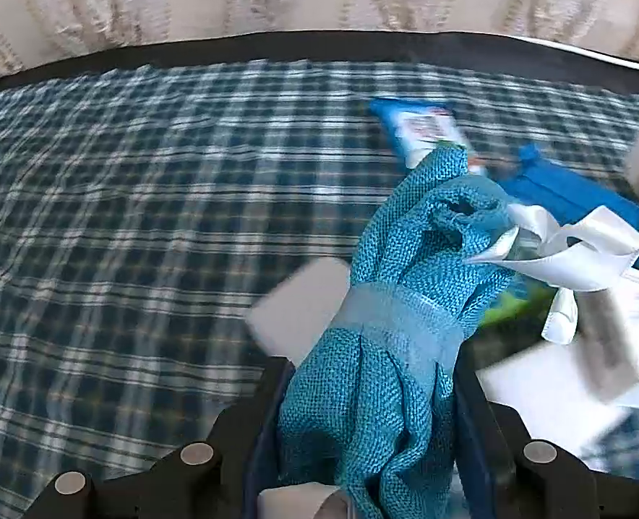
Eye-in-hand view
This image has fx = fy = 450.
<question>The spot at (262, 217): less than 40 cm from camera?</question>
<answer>yes</answer>
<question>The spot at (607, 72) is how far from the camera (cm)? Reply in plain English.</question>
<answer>The camera is separated from the spot at (607, 72) by 37.6 cm.</answer>
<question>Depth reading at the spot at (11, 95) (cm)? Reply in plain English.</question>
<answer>The distance from the camera to the spot at (11, 95) comes out to 37.7 cm.</answer>
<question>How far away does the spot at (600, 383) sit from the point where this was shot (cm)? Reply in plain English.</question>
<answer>The image puts the spot at (600, 383) at a depth of 13.7 cm.</answer>
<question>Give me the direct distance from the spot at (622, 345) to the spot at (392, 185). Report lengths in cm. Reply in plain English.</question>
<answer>The estimated distance from the spot at (392, 185) to the spot at (622, 345) is 16.2 cm.</answer>
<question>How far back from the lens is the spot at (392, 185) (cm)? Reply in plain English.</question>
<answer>The spot at (392, 185) is at a depth of 25.8 cm.</answer>
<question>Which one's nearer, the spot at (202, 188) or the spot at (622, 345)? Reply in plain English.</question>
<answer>The nearer to the camera, of the spot at (202, 188) and the spot at (622, 345), is the spot at (622, 345).</answer>
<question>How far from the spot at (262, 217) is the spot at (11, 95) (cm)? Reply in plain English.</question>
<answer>The 3D distance between the spot at (11, 95) and the spot at (262, 217) comes to 37.0 cm.</answer>
